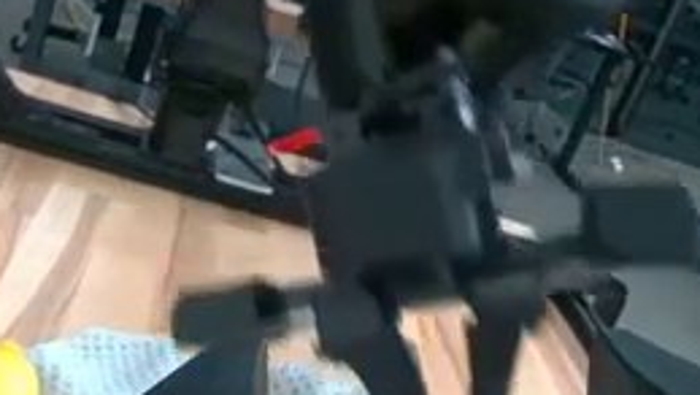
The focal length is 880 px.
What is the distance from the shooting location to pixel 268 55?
0.72 m

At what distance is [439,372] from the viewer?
61.8cm

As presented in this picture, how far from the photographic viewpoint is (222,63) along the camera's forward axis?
71.4cm

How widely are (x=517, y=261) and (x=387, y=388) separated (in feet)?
0.20

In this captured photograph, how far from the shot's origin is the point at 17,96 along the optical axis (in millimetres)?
728

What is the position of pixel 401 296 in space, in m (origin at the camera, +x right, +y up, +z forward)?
(0.017, -0.033, 0.295)

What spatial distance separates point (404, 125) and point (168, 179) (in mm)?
477

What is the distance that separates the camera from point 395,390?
299mm

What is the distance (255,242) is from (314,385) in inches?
10.68

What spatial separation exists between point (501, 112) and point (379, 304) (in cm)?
7.5

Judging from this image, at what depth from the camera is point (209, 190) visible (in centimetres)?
74.8

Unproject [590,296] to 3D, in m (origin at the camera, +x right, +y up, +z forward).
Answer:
(0.224, -0.092, 0.813)

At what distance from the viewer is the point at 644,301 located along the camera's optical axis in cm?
361.3

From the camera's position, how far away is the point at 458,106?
28.5 centimetres

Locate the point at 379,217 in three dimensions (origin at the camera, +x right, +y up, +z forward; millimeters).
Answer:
(10, -7, 290)

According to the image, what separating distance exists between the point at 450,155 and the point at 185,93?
1.612 feet

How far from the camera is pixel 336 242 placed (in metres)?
0.30
